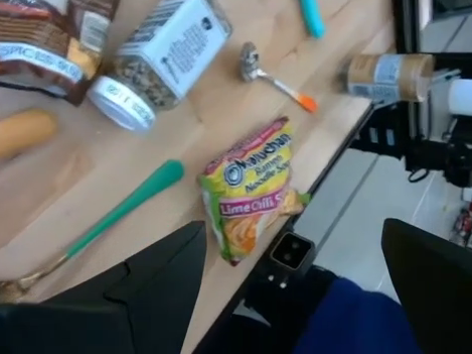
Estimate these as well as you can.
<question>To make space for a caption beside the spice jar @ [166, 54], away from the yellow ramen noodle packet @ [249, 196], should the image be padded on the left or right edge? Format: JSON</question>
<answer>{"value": "left"}</answer>
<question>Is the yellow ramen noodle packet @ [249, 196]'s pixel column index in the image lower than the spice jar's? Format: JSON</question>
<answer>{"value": "no"}</answer>
